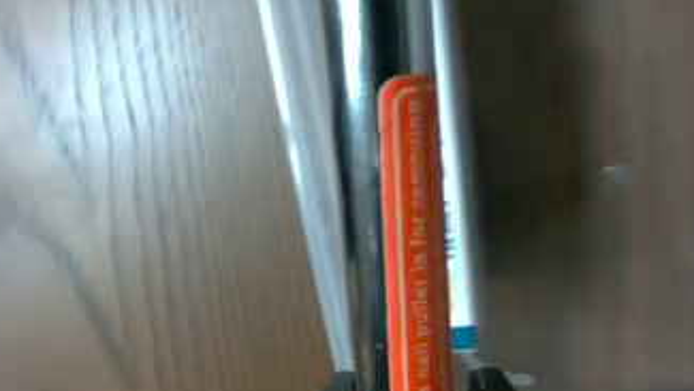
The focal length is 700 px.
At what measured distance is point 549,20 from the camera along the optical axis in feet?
0.815

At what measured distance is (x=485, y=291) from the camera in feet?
0.883

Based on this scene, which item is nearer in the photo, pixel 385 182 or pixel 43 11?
pixel 385 182

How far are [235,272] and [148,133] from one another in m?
0.066

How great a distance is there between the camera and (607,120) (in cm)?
25.0

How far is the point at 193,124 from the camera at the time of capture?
283 mm

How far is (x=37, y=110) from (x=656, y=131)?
24.7 cm

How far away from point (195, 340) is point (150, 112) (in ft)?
0.316

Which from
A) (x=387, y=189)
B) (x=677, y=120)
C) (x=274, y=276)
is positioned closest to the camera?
(x=387, y=189)

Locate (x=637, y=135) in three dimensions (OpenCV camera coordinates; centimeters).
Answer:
(10.8, -2.2, 24.8)

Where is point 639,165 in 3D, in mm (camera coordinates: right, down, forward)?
(109, -11, 250)

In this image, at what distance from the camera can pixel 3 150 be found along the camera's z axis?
30.1 centimetres

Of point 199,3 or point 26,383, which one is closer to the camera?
point 199,3

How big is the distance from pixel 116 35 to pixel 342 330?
0.149 metres

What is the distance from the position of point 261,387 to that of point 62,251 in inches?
4.00

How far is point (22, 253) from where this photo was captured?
307 millimetres

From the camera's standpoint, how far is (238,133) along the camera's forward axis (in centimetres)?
28.0

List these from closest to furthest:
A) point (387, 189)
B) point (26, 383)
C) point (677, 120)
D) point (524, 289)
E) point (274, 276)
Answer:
point (387, 189), point (677, 120), point (524, 289), point (274, 276), point (26, 383)

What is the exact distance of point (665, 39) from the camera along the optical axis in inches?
9.50

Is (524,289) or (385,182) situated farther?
(524,289)

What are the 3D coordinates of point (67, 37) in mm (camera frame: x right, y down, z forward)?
(-113, -64, 288)

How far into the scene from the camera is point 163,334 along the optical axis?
0.983 ft

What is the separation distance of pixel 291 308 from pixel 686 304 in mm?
154
